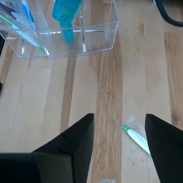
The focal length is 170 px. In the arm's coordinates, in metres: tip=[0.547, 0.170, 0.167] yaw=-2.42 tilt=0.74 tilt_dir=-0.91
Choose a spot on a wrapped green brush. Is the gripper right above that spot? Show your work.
Wrapped green brush: pixel (137, 138)
Going straight down, the gripper lands at: (104, 142)
Gap right in the image: about 0.053 m
Gap up in the image: about 0.007 m
Image right, in the arm's axes = (cos(yaw), sin(yaw)) = (cos(-2.42), sin(-2.42)) = (-0.751, -0.661)
Image up, in the arm's axes = (-sin(yaw), cos(yaw)) = (0.661, -0.751)
Move = gap right * image right + gap up * image up = 0.053 * (-0.751, -0.661) + 0.007 * (0.661, -0.751) = (-0.035, -0.040) m
New position = tip + move = (0.547, 0.170) + (-0.035, -0.040) = (0.512, 0.130) m
Distance to move = sqrt((-0.035)^2 + (-0.040)^2) = 0.053 m
Lined up (within 0.02 m)? 0.053 >= 0.02, so no
